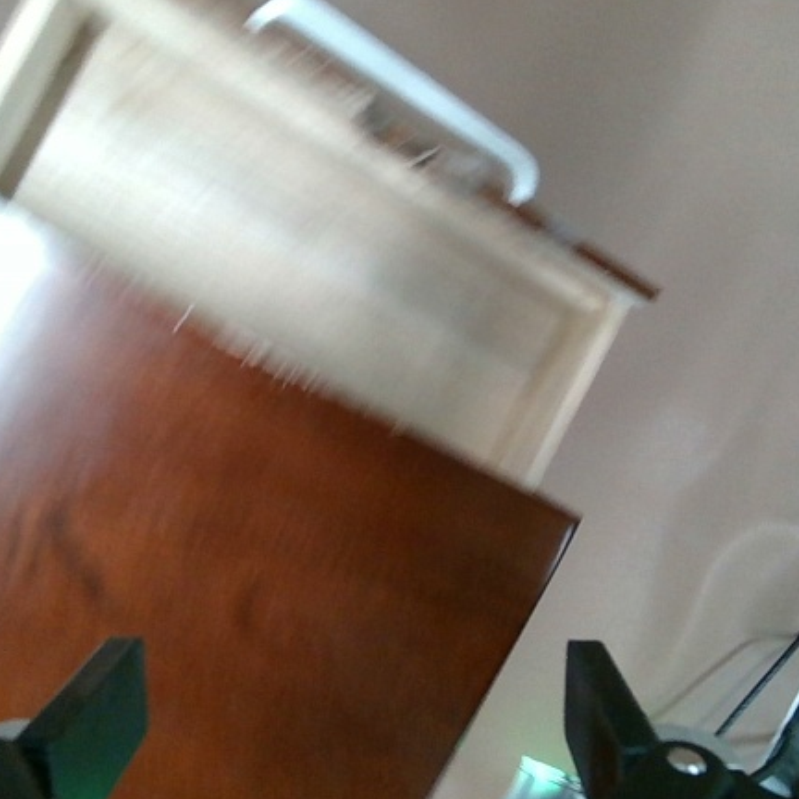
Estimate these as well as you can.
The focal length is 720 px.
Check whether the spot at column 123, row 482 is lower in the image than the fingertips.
no

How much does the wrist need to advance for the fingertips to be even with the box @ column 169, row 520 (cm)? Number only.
14.2

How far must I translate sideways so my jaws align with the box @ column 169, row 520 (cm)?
8.6 left

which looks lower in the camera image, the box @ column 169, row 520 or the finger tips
the finger tips

